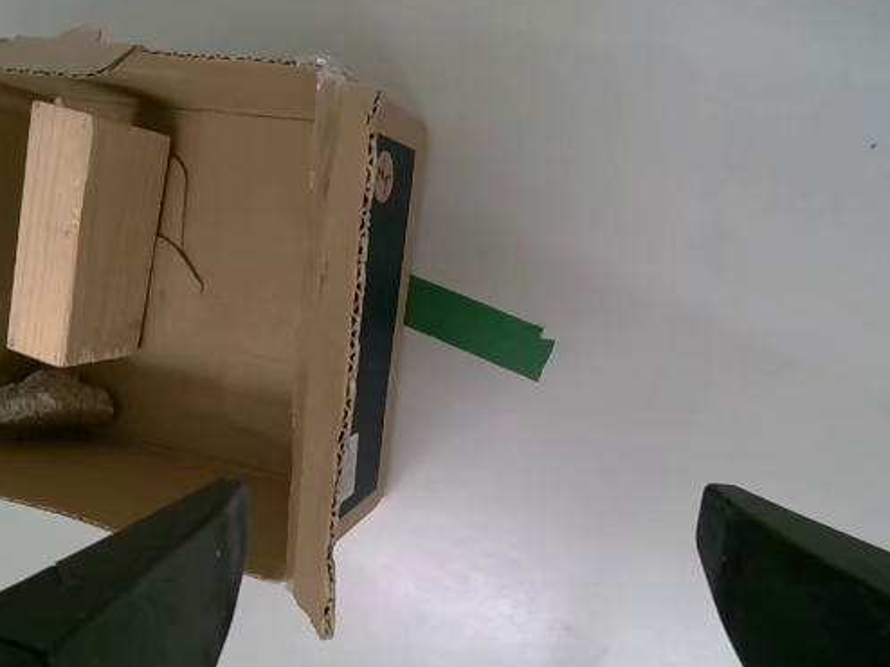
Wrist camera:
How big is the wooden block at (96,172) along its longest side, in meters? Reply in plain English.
The longest visible dimension of the wooden block at (96,172) is 0.119 meters.

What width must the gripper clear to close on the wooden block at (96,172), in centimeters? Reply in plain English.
Edge to edge, the wooden block at (96,172) spans 6.4 centimeters.

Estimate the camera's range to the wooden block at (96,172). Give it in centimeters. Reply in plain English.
The distance from the camera to the wooden block at (96,172) is 33.1 centimeters.

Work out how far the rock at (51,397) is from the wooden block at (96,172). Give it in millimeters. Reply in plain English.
In the real scene, the rock at (51,397) and the wooden block at (96,172) are separated by 125 millimeters, point to point.

